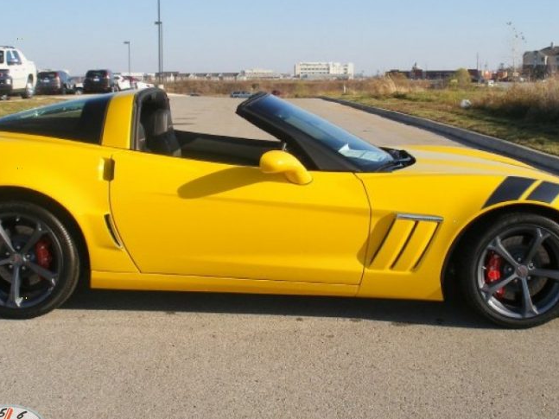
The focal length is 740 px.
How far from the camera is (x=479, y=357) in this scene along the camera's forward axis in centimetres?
378

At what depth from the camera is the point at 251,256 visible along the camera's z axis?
13.3 ft

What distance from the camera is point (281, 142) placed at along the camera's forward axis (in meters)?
4.70

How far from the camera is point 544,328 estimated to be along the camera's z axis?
13.8 ft

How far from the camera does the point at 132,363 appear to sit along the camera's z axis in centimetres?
361

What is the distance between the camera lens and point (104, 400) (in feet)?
10.6

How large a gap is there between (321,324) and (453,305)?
0.88 meters

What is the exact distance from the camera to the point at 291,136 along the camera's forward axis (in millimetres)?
4270

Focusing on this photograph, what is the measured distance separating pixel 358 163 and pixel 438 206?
1.73ft

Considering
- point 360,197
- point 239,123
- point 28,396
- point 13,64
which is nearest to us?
point 28,396

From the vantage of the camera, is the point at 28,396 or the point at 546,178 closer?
the point at 28,396

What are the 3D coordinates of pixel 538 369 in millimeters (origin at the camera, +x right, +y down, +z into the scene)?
(1253, 771, 3654)

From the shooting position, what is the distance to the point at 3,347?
3.77m

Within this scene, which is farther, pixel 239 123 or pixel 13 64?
pixel 13 64

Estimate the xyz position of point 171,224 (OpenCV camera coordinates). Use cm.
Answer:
(-59, 8, 402)

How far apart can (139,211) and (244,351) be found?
953 mm

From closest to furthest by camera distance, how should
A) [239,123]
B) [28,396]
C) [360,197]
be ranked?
1. [28,396]
2. [360,197]
3. [239,123]

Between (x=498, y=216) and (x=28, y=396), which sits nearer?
(x=28, y=396)

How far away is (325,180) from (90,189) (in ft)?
4.23

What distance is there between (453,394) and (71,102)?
112 inches

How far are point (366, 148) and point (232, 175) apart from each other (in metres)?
1.08

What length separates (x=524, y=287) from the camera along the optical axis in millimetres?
4089

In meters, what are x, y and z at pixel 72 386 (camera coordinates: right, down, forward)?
(-0.93, 0.80, 3.35)
